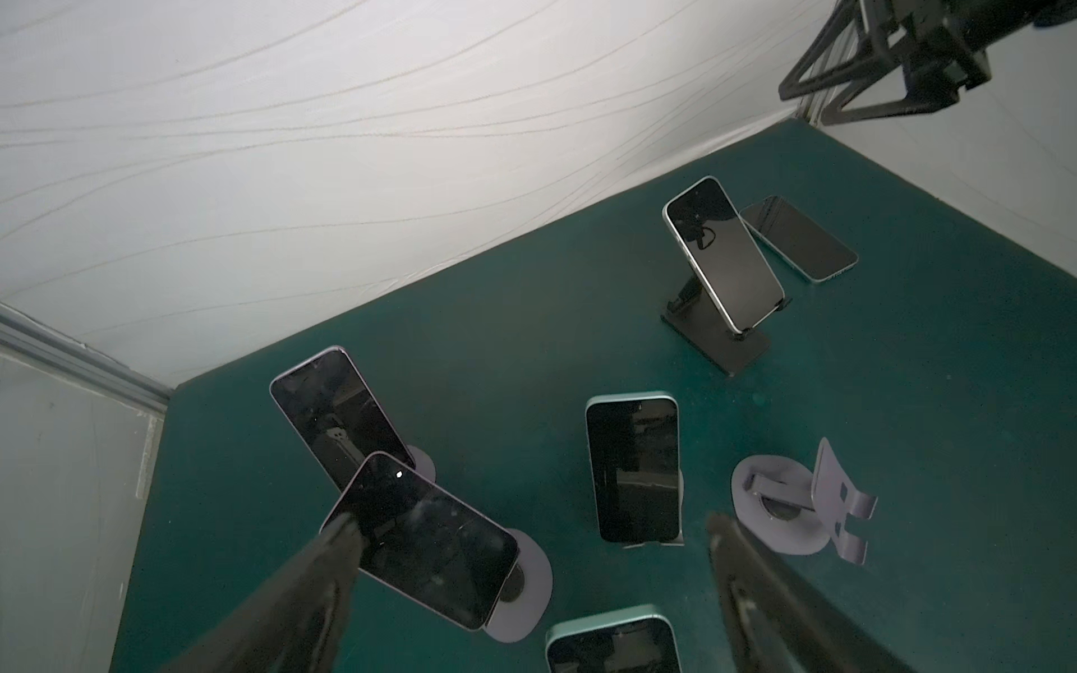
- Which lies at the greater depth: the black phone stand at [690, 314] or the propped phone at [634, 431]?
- The black phone stand.
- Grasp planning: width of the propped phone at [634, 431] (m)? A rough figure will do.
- 0.07 m.
